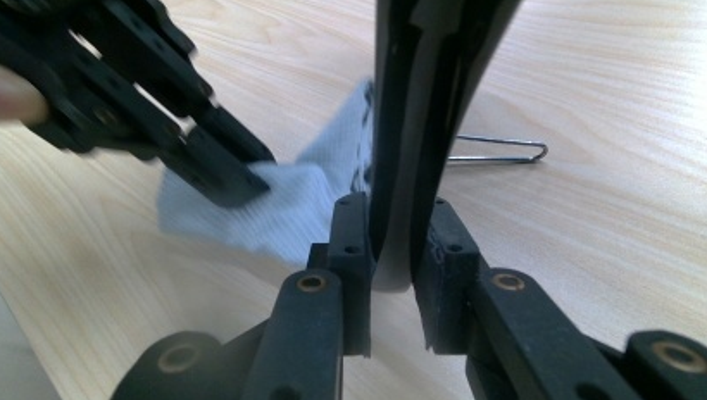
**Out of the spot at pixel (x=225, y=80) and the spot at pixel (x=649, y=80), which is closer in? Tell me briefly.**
the spot at pixel (x=649, y=80)

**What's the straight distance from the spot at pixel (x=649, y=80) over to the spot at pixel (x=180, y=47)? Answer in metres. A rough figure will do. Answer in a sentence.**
I get 0.24 m.

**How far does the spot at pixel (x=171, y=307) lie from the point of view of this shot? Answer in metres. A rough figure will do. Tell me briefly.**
Depth: 0.19 m.

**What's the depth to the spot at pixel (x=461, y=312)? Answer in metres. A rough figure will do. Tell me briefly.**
Roughly 0.08 m.

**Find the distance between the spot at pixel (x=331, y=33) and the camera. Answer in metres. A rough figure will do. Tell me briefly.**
Close to 0.29 m.

